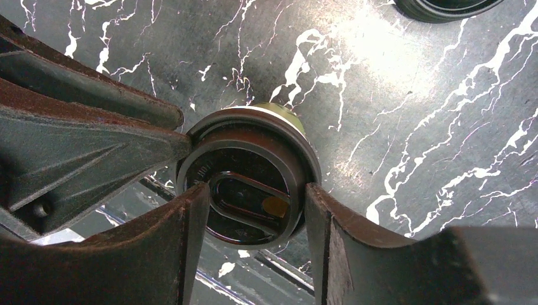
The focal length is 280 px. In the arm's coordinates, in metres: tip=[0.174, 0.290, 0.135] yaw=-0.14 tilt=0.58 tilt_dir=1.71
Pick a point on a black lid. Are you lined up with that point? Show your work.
Black lid: at (250, 184)
Going straight down, the gripper lands at: (254, 187)
Gap right in the picture ≈ -0.002 m
Gap up in the picture ≈ 0.004 m
Picture right, in the arm's axes = (cos(yaw), sin(yaw)) = (cos(-0.14), sin(-0.14)) = (0.990, -0.140)
Picture up, in the arm's axes = (-sin(yaw), cos(yaw)) = (0.140, 0.990)
Move = gap right × picture right + gap up × picture up = -0.002 × (0.990, -0.140) + 0.004 × (0.140, 0.990) = (-0.001, 0.004) m
Goal = tip + move = (0.174, 0.290) + (-0.001, 0.004) = (0.173, 0.294) m
Distance to move = √((-0.001)² + 0.004²) = 0.004 m
Lined up (within 0.02 m)? 0.004 < 0.02, so yes
